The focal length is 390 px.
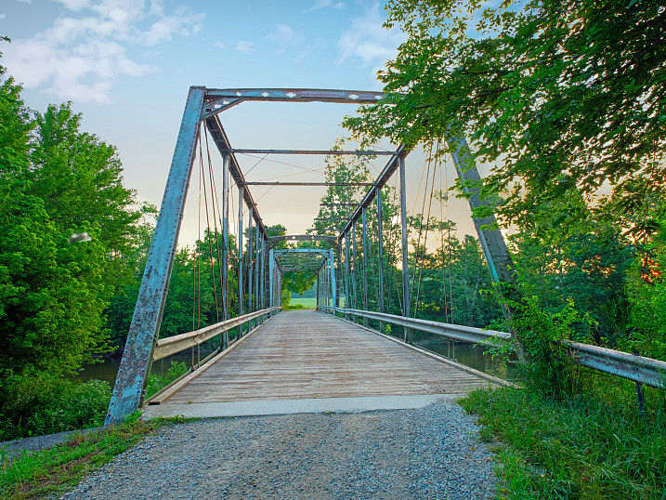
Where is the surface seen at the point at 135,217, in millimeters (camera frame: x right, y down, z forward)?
(-10924, -1822, 21747)

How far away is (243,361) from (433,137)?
501cm

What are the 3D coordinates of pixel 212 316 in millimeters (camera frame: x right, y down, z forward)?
(-11142, 6148, 36209)

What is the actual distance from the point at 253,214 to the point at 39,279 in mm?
9546

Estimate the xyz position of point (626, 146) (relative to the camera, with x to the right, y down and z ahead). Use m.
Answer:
(2.00, -0.71, 2.60)

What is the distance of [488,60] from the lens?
10.3 feet

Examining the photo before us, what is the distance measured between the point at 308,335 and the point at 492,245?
29.3ft

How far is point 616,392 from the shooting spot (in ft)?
9.81

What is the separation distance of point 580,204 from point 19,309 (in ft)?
44.2

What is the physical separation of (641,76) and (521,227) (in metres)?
1.18

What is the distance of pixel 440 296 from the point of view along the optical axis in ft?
112

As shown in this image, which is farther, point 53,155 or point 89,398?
point 53,155

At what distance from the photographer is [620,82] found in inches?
90.5

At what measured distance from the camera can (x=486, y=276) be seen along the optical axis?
2711cm

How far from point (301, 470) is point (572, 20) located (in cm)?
342

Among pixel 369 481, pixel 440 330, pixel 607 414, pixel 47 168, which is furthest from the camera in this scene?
pixel 47 168

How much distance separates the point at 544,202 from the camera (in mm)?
2791

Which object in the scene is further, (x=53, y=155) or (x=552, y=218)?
(x=53, y=155)

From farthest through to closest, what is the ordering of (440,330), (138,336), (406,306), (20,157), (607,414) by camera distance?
(20,157), (406,306), (440,330), (138,336), (607,414)

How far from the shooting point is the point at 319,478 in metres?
2.29

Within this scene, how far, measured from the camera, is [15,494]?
6.98 ft

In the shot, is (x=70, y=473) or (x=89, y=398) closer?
(x=70, y=473)

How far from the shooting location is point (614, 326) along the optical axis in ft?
14.4
